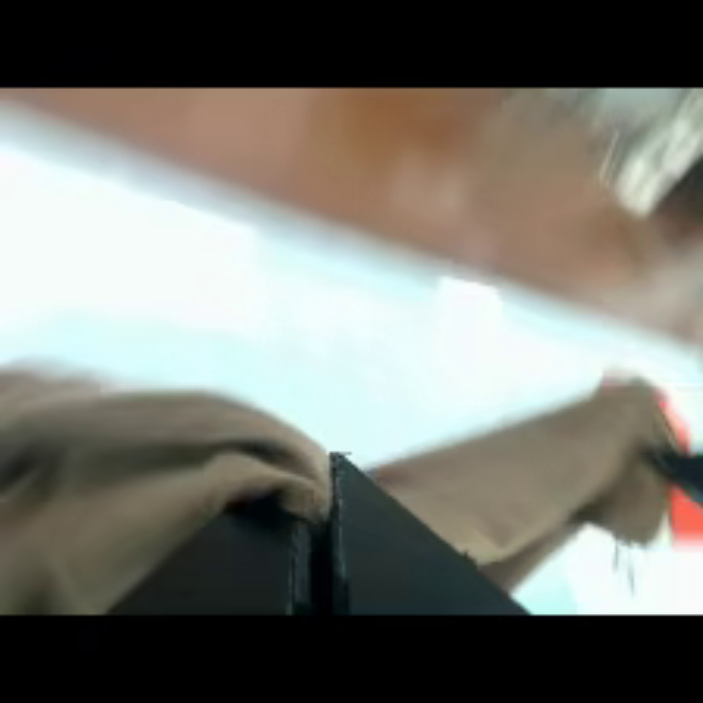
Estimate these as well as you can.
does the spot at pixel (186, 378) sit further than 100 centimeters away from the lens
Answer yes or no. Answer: No
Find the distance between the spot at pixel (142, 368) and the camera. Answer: 58.3 centimeters
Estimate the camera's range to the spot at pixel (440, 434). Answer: 82.0 centimeters
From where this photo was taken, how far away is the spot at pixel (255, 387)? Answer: 65.9 centimeters
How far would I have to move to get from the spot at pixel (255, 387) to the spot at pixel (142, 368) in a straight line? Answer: 11.2 centimeters
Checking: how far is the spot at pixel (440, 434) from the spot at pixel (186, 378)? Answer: 32.4 centimeters
